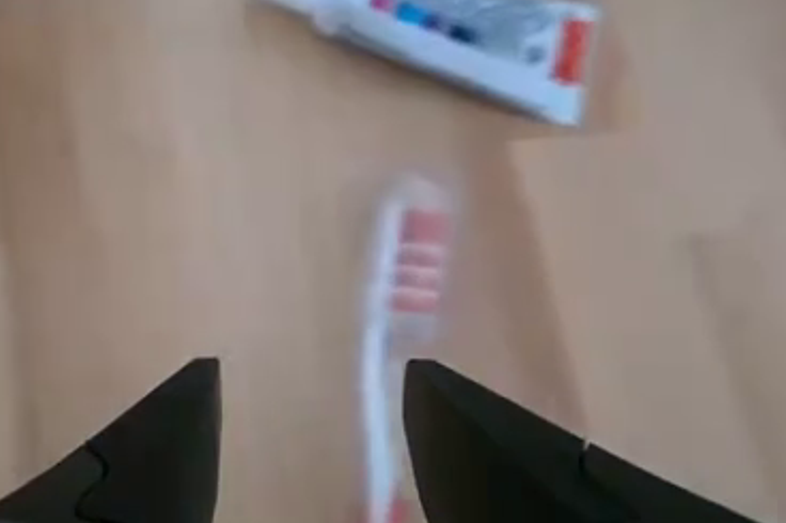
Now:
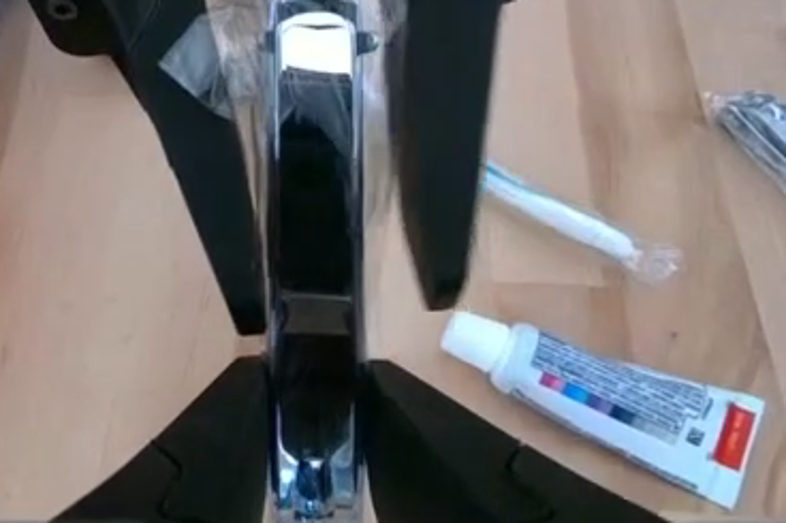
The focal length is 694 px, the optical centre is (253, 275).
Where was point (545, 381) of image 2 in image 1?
[376, 2]
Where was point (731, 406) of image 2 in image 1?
[568, 18]
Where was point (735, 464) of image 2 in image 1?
[578, 79]
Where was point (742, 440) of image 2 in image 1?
[582, 53]
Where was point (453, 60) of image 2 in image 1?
moved
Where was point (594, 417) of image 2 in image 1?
[432, 42]
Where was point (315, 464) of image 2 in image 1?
out of view
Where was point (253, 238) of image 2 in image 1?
moved
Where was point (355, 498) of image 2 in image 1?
moved
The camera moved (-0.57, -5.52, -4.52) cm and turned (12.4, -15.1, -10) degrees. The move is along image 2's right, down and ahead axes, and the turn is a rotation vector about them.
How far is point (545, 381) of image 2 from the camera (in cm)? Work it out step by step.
Match in image 1: (376, 2)
Lens distortion: small
Corrected for the turn = (376, 2) rotated by (-12.4, 15.1, 10) degrees = (601, 189)
Parallax in y = 189 - 381 = -192 px
Pixels from centre = 189 - 275 = -86 px
Depth = (focal length * move down - pixels from centre * move ahead) / parallax = (694 * (-5.52) - (-86) * (-4.52)) / (-192) = (-3830.88 - 388.72) / (-192) = -4219.6 / (-192) = 22.0 cm
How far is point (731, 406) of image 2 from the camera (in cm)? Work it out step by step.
Match in image 1: (568, 18)
Lens distortion: small
Corrected for the turn = (568, 18) rotated by (-12.4, 15.1, 10) degrees = (835, 230)
Parallax in y = 230 - 406 = -176 px
Pixels from centre = 230 - 275 = -45 px
Depth = (focal length * move down - pixels from centre * move ahead) / parallax = (694 * (-5.52) - (-45) * (-4.52)) / (-176) = (-3830.88 - 203.4) / (-176) = -4034.28 / (-176) = 22.9 cm
